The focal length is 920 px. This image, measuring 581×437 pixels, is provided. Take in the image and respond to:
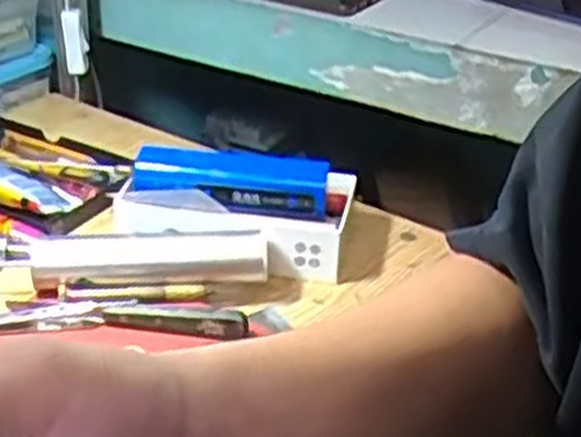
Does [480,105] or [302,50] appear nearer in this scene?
[480,105]

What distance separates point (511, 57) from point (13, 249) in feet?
1.32

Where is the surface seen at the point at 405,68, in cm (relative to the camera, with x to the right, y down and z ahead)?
(9.7, -12.7, 77.4)

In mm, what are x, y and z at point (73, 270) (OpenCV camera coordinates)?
(-133, 32, 562)

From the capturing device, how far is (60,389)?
0.21 metres

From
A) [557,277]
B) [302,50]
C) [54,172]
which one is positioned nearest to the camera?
[557,277]

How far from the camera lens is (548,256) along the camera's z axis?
37.0 centimetres

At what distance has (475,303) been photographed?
391 millimetres

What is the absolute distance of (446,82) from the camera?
0.76m

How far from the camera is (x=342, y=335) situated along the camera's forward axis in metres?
0.34

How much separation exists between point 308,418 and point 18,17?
2.214 ft

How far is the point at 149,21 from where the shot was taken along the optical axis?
87.4 cm

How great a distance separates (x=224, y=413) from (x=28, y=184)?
0.43 m

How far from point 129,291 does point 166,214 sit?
0.219ft

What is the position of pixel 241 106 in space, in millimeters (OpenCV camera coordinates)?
(-57, -130, 1057)

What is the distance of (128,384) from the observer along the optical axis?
224 mm

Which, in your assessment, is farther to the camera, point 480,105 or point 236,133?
point 236,133

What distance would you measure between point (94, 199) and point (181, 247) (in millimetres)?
120

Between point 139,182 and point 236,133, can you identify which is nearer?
point 139,182

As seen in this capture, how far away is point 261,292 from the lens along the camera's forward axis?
23.13 inches

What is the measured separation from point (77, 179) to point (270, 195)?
161 millimetres

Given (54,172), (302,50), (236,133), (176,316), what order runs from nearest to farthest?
(176,316) < (54,172) < (302,50) < (236,133)

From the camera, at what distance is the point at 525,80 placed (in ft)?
2.35
